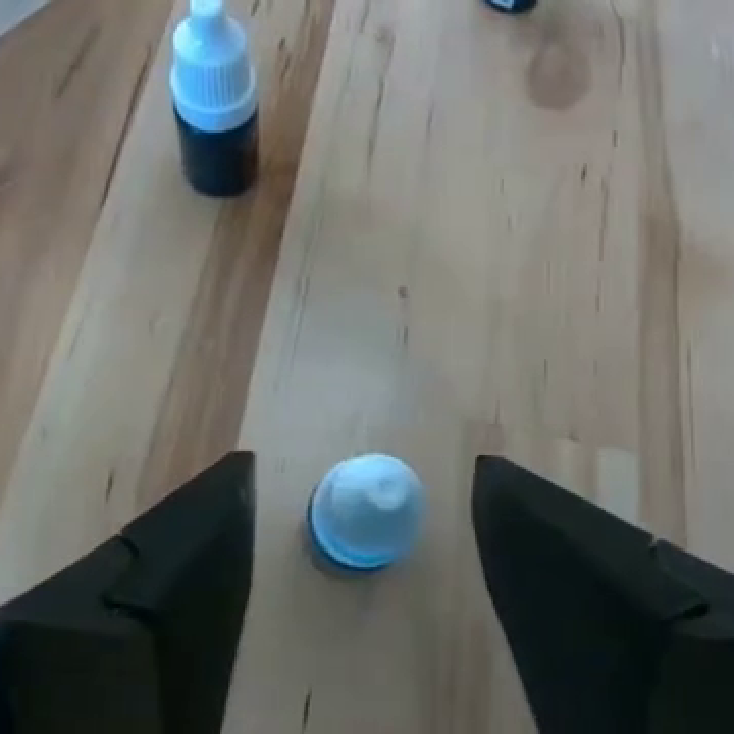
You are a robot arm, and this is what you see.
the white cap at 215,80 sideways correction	left by 0.03 metres
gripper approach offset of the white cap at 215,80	0.05 metres
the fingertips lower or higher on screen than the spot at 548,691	higher
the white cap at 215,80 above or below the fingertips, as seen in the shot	above
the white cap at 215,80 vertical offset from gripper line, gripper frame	up by 0.07 metres
